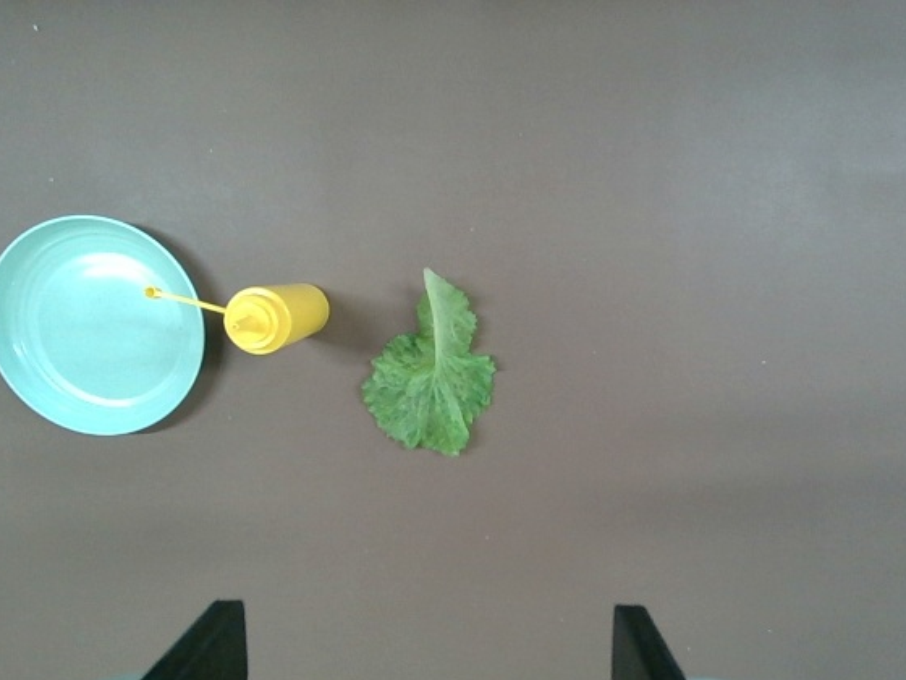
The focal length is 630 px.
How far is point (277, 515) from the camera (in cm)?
62.1
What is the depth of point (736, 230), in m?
0.57
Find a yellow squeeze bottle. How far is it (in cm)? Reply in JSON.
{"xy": [277, 316], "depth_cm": 44.2}
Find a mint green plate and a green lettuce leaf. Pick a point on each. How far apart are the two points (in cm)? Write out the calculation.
Mint green plate: pixel (84, 334), depth ≈ 58.2 cm
Green lettuce leaf: pixel (434, 378), depth ≈ 57.8 cm
Gap across the image ≈ 33.1 cm
Depth gap = 58.2 - 57.8 = 0.4 cm
Straight-line distance = √(gap across the image² + depth gap²) = √(33.1² + 0.4²) = 33.1 cm
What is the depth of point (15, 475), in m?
0.61
